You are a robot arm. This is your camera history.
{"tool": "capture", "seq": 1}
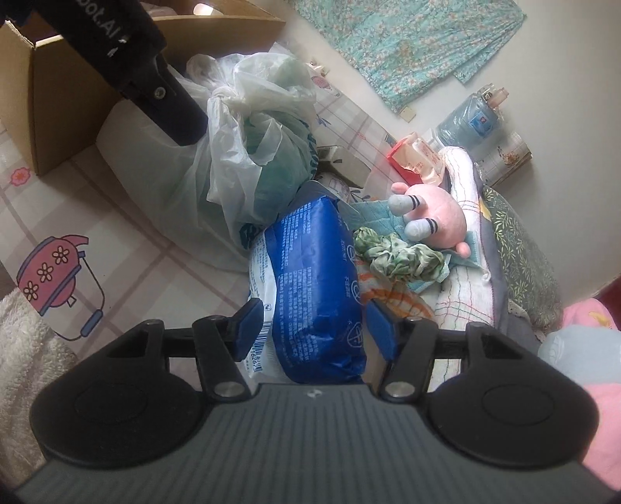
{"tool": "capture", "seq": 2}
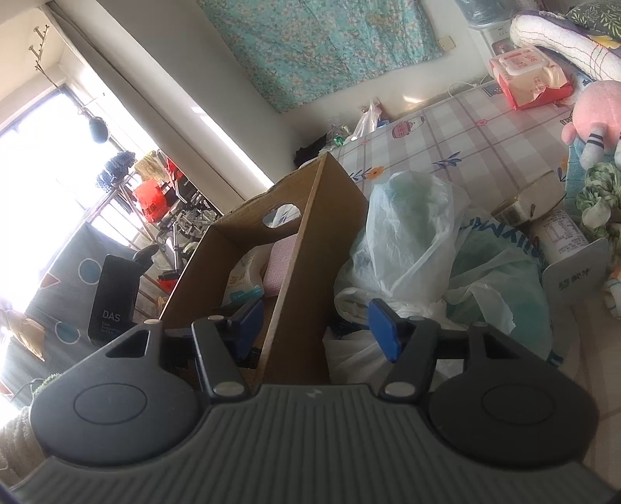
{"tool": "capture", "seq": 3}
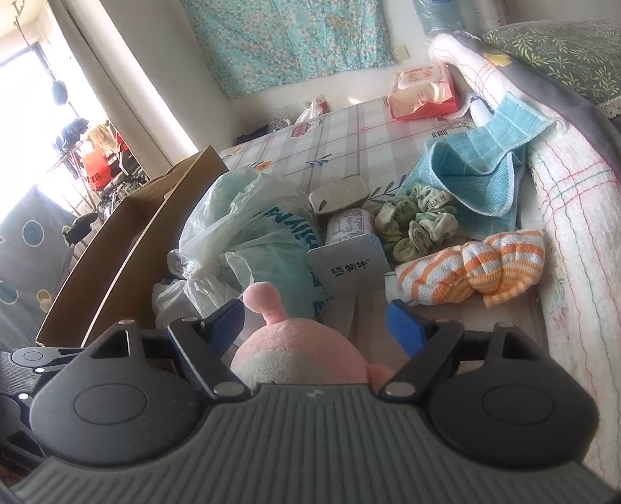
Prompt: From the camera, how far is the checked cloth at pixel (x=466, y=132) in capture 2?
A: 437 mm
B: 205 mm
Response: A

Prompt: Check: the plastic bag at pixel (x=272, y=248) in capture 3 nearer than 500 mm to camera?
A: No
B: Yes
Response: B

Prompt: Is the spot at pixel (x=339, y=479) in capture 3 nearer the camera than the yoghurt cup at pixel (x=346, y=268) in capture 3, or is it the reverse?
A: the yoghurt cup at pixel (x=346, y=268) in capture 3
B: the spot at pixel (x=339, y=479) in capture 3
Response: B

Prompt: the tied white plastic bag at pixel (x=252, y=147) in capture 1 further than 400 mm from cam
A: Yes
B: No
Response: B

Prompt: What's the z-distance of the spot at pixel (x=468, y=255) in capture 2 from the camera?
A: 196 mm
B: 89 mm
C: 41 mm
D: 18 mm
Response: A

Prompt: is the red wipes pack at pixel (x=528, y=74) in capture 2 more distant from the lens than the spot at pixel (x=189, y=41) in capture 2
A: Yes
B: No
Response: B

